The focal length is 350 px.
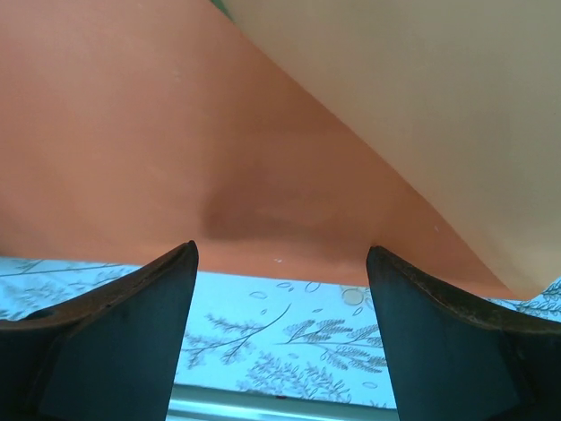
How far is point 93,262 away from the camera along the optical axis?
0.208m

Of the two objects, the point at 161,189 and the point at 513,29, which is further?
the point at 161,189

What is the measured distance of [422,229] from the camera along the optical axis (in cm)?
16.1

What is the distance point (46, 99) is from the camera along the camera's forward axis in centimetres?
16.9

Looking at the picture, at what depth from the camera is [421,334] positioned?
0.091 metres

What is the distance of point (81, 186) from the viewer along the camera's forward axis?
185mm

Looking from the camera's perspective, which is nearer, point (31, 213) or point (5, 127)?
point (5, 127)

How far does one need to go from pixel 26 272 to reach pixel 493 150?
0.879 ft

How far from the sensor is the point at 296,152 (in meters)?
0.157

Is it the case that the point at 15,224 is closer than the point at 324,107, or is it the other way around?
the point at 324,107

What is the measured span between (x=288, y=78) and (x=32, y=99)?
0.125 metres

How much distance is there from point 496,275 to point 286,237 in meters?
0.101

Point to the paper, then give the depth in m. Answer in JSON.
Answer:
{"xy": [176, 129], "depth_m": 0.163}

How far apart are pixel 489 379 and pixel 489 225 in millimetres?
112

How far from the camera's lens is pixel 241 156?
0.533 ft

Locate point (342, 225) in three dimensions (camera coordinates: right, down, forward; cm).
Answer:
(3.0, 0.7, 16.7)

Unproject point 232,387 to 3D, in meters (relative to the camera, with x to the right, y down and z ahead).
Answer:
(-0.031, 0.113, 0.225)

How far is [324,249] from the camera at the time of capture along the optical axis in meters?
0.174
